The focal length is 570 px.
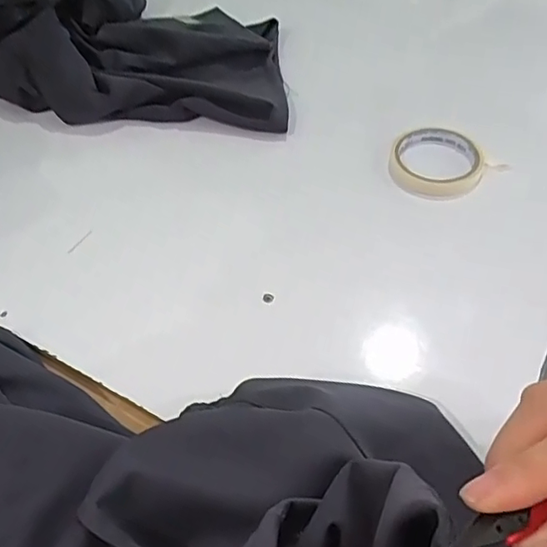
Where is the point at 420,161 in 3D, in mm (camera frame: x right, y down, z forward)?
(157, -119, 611)

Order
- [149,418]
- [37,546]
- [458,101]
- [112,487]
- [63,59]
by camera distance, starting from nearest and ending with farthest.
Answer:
[112,487], [37,546], [149,418], [63,59], [458,101]

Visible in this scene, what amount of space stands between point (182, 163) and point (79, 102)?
13.4 centimetres

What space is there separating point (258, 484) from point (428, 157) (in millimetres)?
423

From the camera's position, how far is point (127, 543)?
0.931 feet

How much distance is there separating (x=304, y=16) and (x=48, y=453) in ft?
3.651

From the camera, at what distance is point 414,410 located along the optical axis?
38.2 centimetres

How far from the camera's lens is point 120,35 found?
71.5 cm

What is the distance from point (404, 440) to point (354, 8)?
0.996m

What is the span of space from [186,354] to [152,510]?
42.1 centimetres

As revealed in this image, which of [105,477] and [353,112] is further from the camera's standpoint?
[353,112]

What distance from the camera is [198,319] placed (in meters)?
0.706

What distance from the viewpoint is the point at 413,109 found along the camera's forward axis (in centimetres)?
143.4

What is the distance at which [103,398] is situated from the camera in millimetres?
440

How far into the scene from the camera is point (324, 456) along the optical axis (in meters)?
0.307

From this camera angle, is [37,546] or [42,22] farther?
[42,22]

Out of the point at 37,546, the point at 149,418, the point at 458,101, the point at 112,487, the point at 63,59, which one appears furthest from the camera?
the point at 458,101

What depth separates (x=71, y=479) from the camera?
360mm

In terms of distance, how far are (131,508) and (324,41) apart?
1.160m

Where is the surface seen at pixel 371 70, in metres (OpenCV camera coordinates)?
(0.224, -0.465, 1.315)

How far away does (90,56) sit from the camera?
2.275 feet

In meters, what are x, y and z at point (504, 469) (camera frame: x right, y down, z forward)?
(0.077, 0.066, 0.193)
